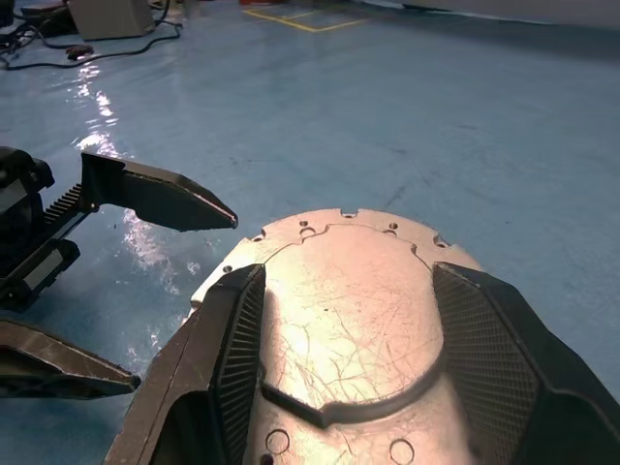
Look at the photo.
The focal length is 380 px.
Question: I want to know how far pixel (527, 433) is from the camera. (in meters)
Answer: Approx. 0.062m

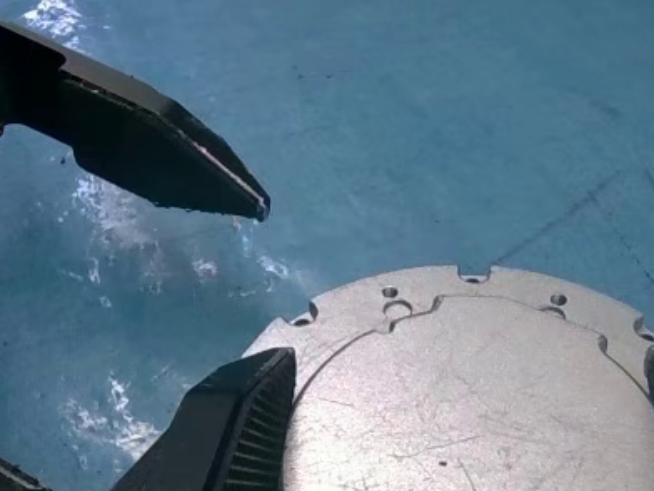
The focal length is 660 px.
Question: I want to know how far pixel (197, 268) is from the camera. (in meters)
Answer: Approx. 0.182m

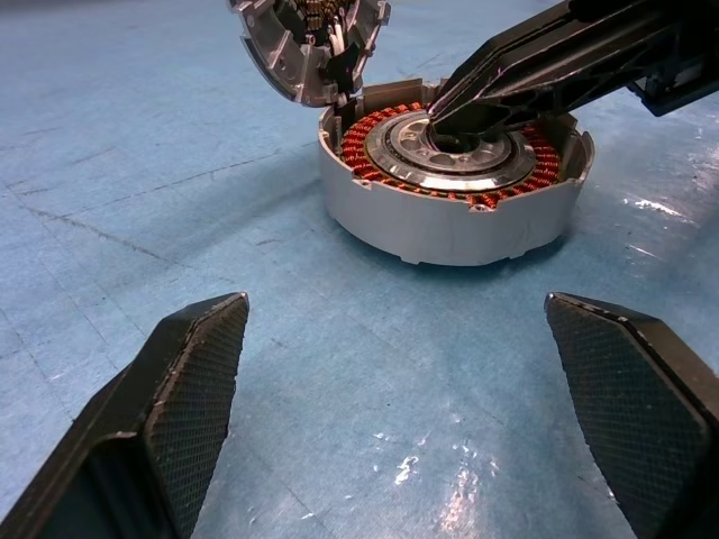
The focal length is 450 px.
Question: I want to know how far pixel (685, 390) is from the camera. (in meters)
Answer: Approx. 0.061m

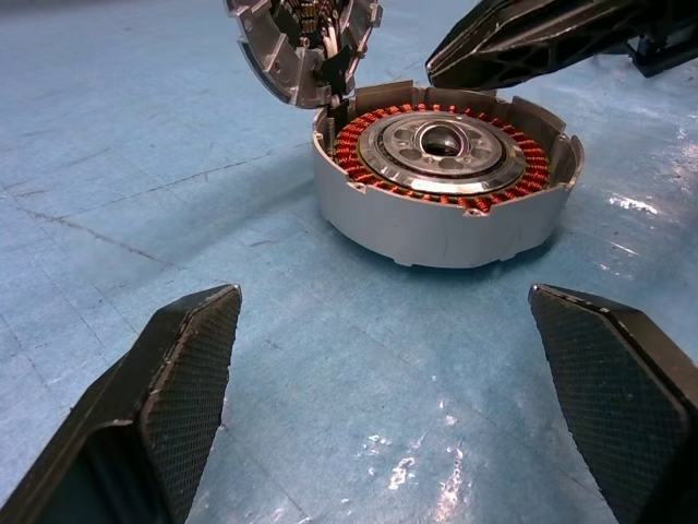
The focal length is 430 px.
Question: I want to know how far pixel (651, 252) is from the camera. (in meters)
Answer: Approx. 0.152m

